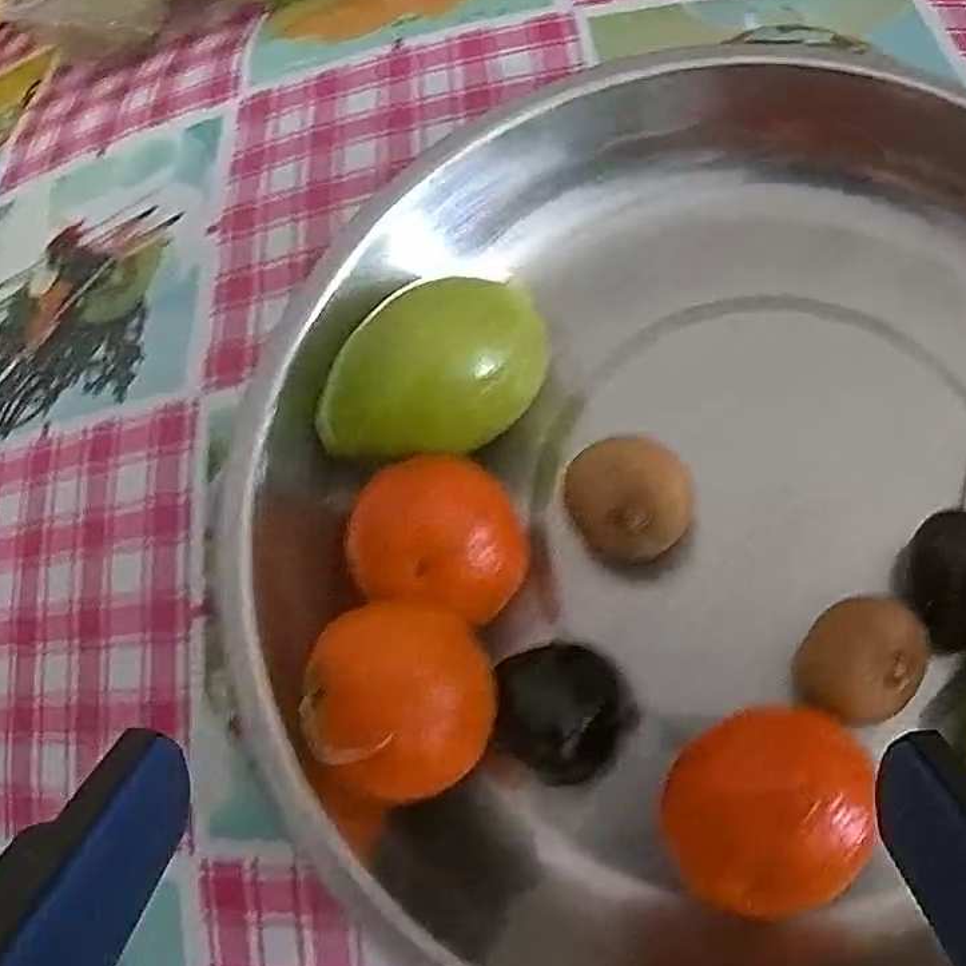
Moving sideways, through which edge could the silver bowl at (786, 262) leave the frame after the shorter trip: left or right? Right
If you rotated the image a half turn, which side of the brown kiwi at (623, 492) would the small brown fruit at (861, 660) be on, left or right? Left
Which edge of the photo, left or right, is the small brown fruit at (861, 660) nearer to? Right
